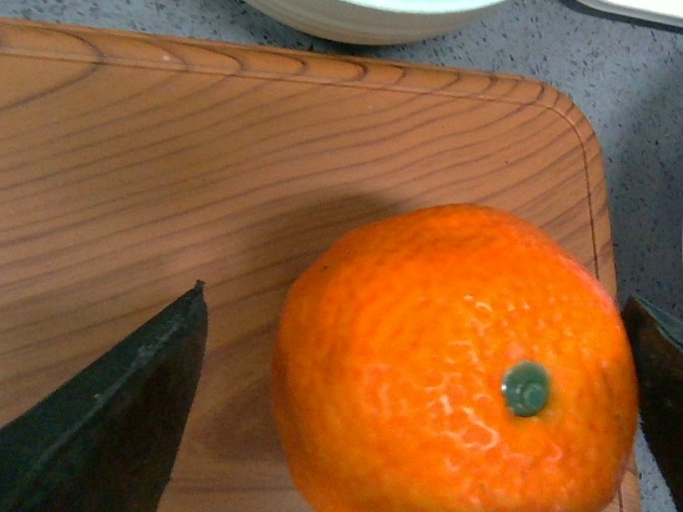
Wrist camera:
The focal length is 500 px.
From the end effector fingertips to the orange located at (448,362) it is 2.4 centimeters.
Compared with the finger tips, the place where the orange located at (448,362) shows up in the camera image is lower.
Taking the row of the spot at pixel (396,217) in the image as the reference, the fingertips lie below it.
